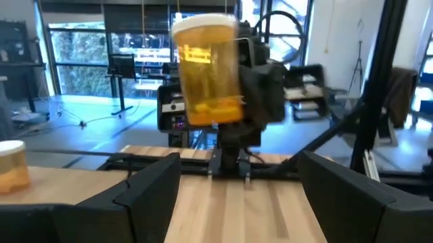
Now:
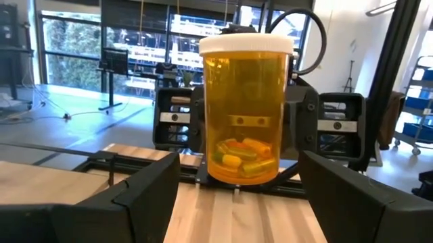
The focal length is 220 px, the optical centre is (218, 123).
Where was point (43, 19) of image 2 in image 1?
[51, 32]
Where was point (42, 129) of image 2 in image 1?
[61, 137]
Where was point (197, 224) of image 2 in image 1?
[212, 211]
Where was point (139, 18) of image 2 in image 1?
[141, 21]
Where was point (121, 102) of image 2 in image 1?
[132, 106]
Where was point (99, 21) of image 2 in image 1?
[104, 28]
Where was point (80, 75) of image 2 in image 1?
[90, 83]
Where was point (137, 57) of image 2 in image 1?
[143, 59]
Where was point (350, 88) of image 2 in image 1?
[360, 70]
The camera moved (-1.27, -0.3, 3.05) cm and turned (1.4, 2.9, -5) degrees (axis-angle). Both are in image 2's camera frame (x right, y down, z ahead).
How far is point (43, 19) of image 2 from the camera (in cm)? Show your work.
Same point in image 1: (51, 32)
Lens distortion: small
With the camera's turn undone = (51, 32) rotated by (-1.4, -2.9, 5) degrees = (43, 20)
Parallax in y = 20 - 19 = 1 px, too small to triangulate
Depth: about 408.6 cm
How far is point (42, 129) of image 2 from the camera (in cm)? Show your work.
Same point in image 1: (61, 137)
Lens distortion: small
With the camera's turn undone = (61, 137) rotated by (-1.4, -2.9, 5) degrees = (42, 128)
Parallax in y = 128 - 129 = -1 px, too small to triangulate
Depth: about 281.7 cm
